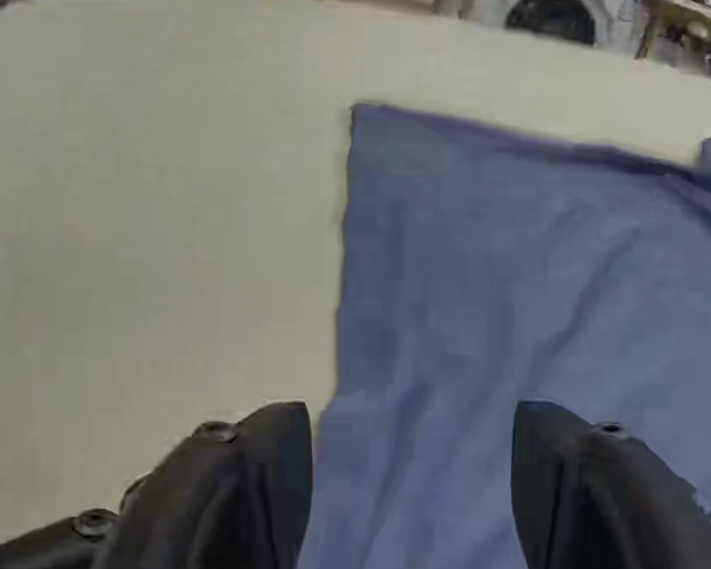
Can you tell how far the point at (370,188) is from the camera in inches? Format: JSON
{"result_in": 15.4}
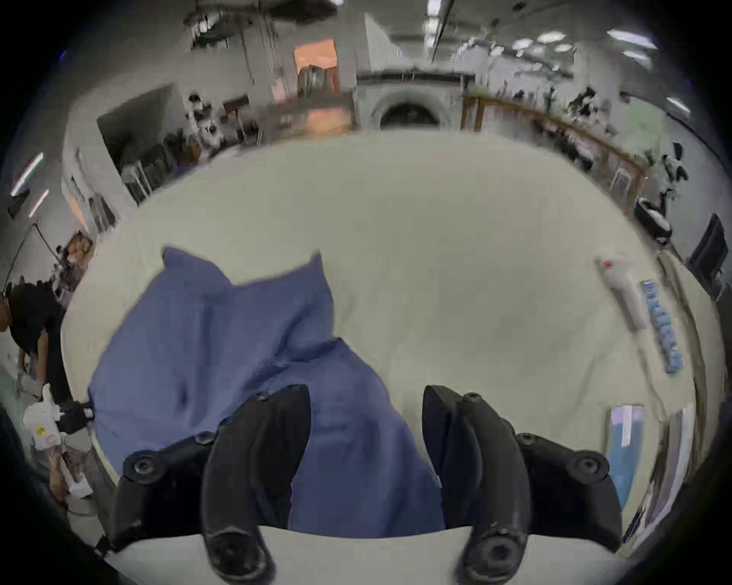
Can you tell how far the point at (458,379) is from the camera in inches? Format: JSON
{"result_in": 5.8}
